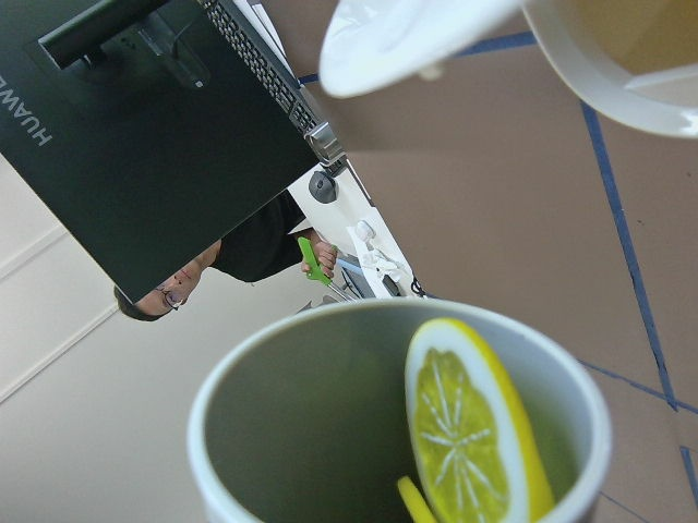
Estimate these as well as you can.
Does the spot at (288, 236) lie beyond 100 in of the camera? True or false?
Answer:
False.
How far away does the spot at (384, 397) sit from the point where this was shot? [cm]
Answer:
Approximately 14.8 cm.
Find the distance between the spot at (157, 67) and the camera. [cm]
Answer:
Approximately 66.1 cm.
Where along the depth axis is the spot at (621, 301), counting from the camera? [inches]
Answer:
Approximately 18.6 in.
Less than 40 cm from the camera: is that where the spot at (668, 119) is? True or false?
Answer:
True.
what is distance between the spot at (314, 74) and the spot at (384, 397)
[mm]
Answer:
Approximately 557 mm.
